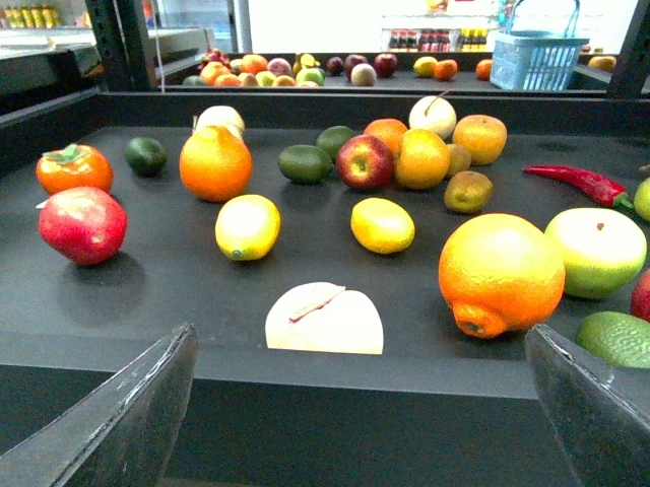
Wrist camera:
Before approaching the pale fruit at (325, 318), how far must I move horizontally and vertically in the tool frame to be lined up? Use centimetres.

Left by 0.8 cm and down by 12.2 cm.

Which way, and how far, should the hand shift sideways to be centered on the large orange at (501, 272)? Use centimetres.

Right by 11.5 cm.

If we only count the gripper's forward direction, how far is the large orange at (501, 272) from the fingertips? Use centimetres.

Roughly 16.2 cm.

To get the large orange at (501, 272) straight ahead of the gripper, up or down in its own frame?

Down.

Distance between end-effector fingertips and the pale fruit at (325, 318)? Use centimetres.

Roughly 19.7 cm.

